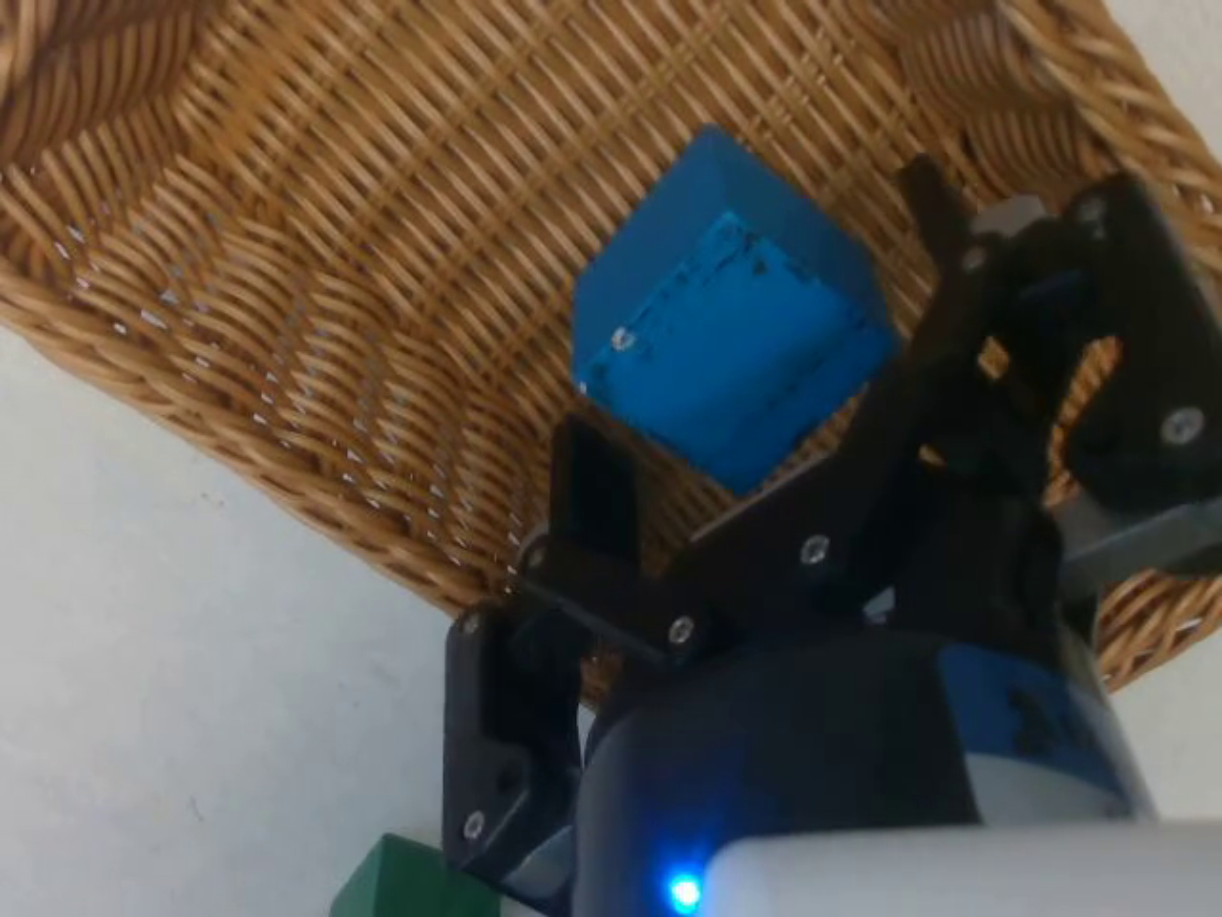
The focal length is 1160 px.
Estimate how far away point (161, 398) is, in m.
0.24
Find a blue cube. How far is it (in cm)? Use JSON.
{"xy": [732, 323], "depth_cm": 23.7}
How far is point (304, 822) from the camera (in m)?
0.43
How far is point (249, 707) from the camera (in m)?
0.39
